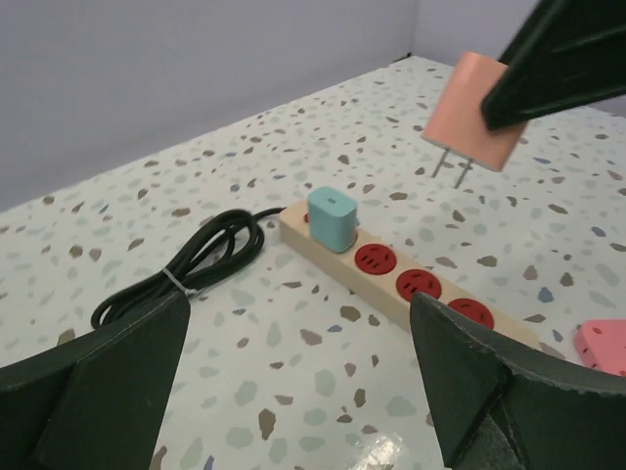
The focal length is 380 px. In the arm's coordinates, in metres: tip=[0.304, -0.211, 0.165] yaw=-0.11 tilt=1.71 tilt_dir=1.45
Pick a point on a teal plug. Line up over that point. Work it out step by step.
Teal plug: at (331, 208)
Where the gripper would land: (322, 453)
Offset right in the picture ≈ 0.016 m
Offset up in the picture ≈ 0.160 m
Picture right, in the arm's axes = (cos(yaw), sin(yaw)) = (cos(-0.11), sin(-0.11)) = (0.994, -0.110)
Picture up, in the arm's axes = (-sin(yaw), cos(yaw)) = (0.110, 0.994)
Move = offset right * picture right + offset up * picture up = 0.016 * (0.994, -0.110) + 0.160 * (0.110, 0.994) = (0.034, 0.157) m
Goal = tip + move = (0.304, -0.211) + (0.034, 0.157) = (0.338, -0.054) m
Length of the move = sqrt(0.034^2 + 0.157^2) = 0.161 m
Already lined up (within 0.02 m)? 0.161 >= 0.02, so no
